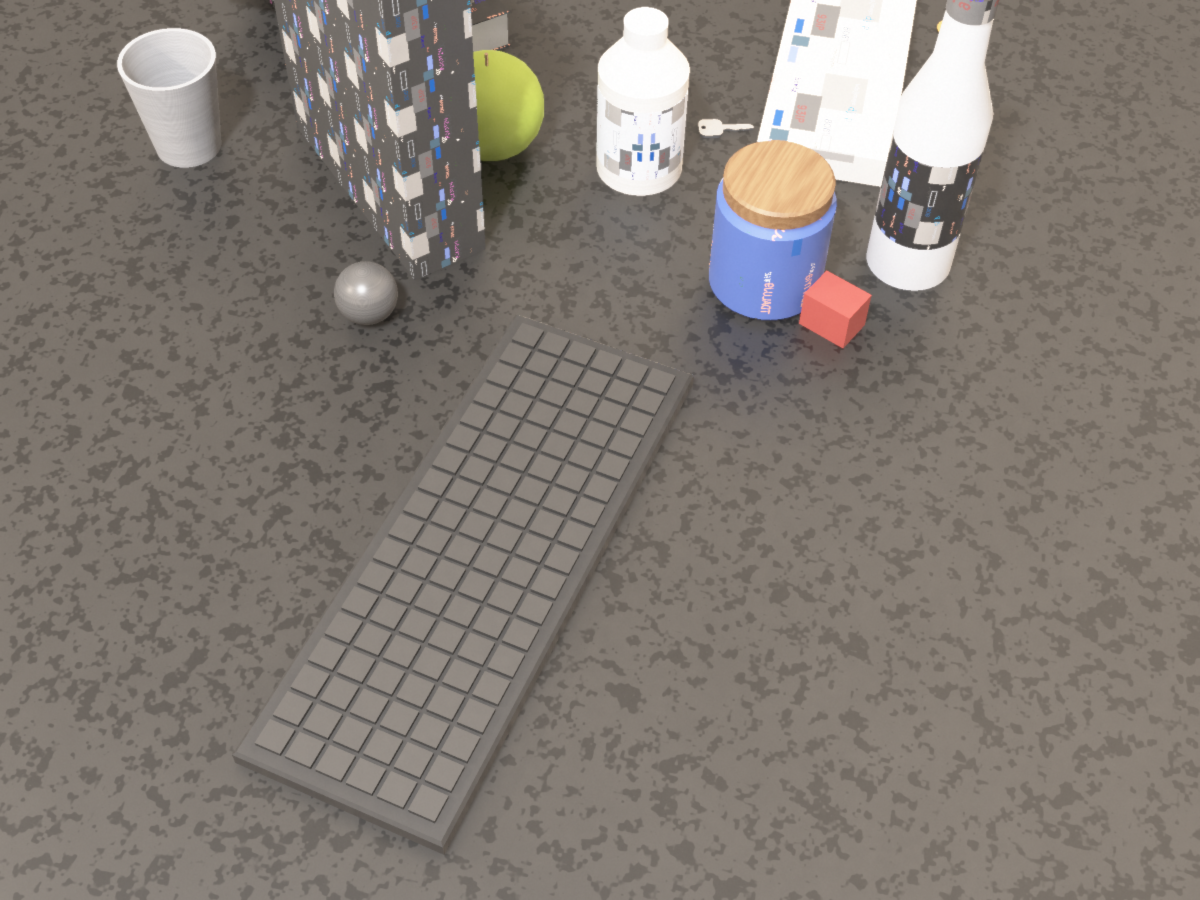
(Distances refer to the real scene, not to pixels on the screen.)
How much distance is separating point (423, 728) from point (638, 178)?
46.0cm

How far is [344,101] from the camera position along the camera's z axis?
1.04 m

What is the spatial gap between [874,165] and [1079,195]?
0.511 feet

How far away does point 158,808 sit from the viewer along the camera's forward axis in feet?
2.75

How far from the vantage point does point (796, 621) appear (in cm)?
91.7

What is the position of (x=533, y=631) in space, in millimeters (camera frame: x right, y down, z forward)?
(-38, 105, 890)

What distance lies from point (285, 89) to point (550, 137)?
21.3cm

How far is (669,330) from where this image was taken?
105.4 cm

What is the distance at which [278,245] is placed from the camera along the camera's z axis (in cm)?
109.7

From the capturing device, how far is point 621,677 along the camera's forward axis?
0.89 meters

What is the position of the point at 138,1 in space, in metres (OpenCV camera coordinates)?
(-0.378, -0.367, 1.262)

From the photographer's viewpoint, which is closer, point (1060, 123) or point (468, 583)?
point (468, 583)

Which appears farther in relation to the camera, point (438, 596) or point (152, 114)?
point (152, 114)

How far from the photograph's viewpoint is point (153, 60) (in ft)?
3.69

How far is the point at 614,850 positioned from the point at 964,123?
1.618 feet

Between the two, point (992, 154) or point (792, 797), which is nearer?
point (792, 797)

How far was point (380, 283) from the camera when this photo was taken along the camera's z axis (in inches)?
40.35

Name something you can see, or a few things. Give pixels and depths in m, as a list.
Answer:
- cup (180, 108): 1.092 m
- bottle (642, 107): 1.068 m
